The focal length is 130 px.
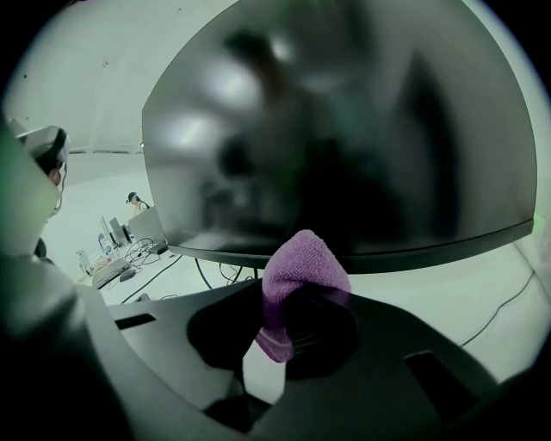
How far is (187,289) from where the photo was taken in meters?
0.299

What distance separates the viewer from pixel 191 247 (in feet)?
0.658

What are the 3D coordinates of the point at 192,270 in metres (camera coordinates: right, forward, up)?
(-0.282, 0.380, -0.177)

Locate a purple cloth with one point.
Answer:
[304,258]

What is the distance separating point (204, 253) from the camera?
188 mm

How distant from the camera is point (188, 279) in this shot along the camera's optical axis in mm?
337

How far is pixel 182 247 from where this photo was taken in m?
0.218

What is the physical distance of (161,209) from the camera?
211 mm

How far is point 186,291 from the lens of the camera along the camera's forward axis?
0.962 feet

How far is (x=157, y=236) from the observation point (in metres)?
0.701
